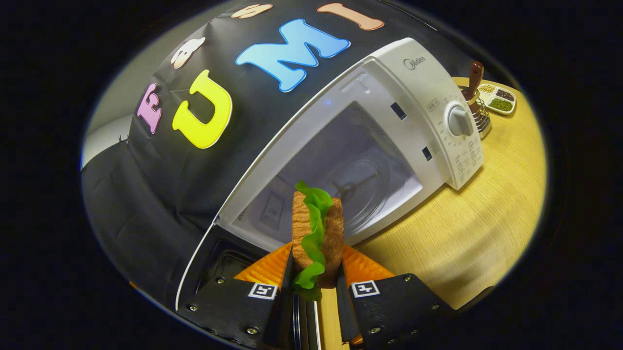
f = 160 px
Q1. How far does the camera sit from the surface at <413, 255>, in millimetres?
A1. 164

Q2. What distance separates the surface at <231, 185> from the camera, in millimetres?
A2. 587

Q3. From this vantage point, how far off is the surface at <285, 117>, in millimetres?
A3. 468

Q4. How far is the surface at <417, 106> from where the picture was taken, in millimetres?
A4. 118

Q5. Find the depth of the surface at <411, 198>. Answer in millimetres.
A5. 210

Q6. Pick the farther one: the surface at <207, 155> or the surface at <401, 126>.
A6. surface at <207, 155>

